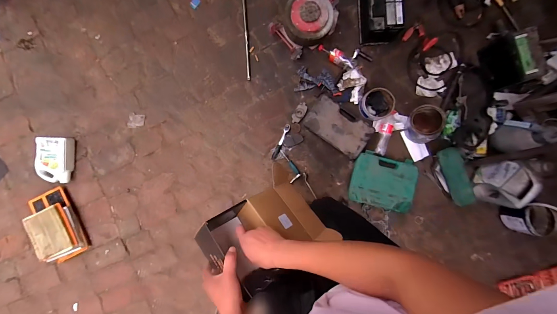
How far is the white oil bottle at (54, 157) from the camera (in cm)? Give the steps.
Edges: (54, 137), (54, 183)
True span across the line of sight ≈ 24.2 cm
Apparent span = 183 - 137 = 46 px
Focal length ≈ 250 px
Distance = focal length · true span / apparent span = 250 · 24.2 / 46 = 131.5 cm
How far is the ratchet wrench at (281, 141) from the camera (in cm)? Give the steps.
Edges: (289, 124), (272, 160)
True span across the line of sight ≈ 20.7 cm
Apparent span = √((289 - 272)² + (160 - 124)²) = 40 px
Distance = focal length · true span / apparent span = 250 · 20.7 / 40 = 129.4 cm
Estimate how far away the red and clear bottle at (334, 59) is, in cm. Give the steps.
Edges: (318, 45), (354, 68)
True span across the line of sight ≈ 21.1 cm
Apparent span = √((354 - 318)² + (68 - 45)²) = 43 px
Distance = focal length · true span / apparent span = 250 · 21.1 / 43 = 122.7 cm
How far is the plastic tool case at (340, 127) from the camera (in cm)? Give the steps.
Edges: (310, 108), (365, 146)
True span across the line of sight ≈ 34.3 cm
Apparent span = √((365 - 310)² + (146 - 108)²) = 67 px
Distance = focal length · true span / apparent span = 250 · 34.3 / 67 = 128.0 cm
